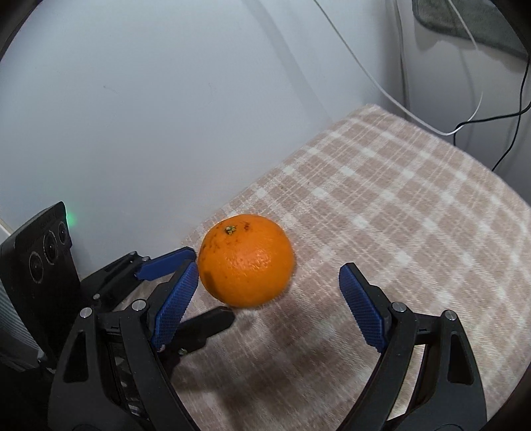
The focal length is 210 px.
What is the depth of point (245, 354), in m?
0.125
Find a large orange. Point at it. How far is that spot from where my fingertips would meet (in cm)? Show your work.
Where the fingertips would meet: at (268, 266), depth ~ 12.9 cm
Large orange: at (246, 261), depth ~ 12.1 cm
Forward = object depth - fingertip depth = 12.1 - 12.9 = -0.8 cm
Right of the fingertips ~ -1.4 cm
Down from the fingertips ~ -0.5 cm
Straight-line distance = sqrt(forward**2 + right**2 + down**2) = sqrt((-0.8)**2 + (-1.4)**2 + (-0.5)**2) = 1.7 cm
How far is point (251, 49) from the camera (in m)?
0.148
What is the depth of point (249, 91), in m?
0.174
